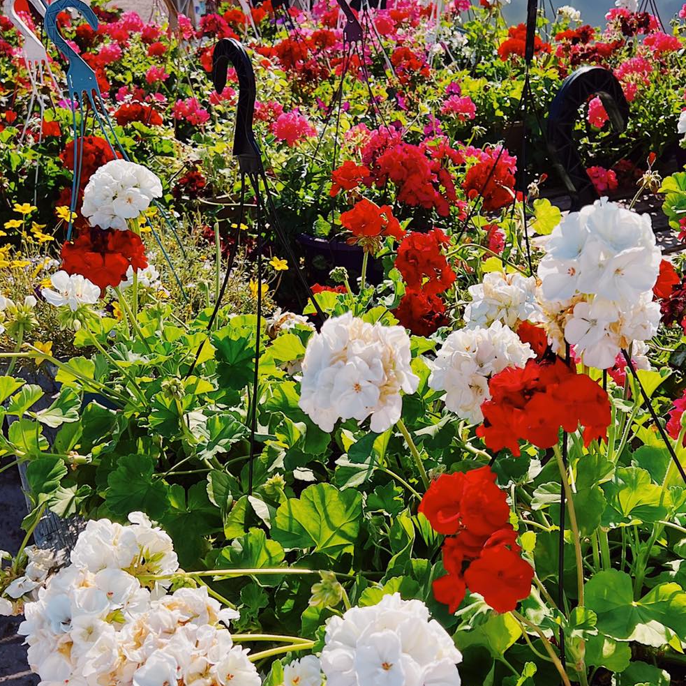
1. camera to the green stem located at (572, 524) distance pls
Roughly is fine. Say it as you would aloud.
one hundred five centimetres
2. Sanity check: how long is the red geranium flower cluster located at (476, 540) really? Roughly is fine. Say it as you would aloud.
eleven centimetres
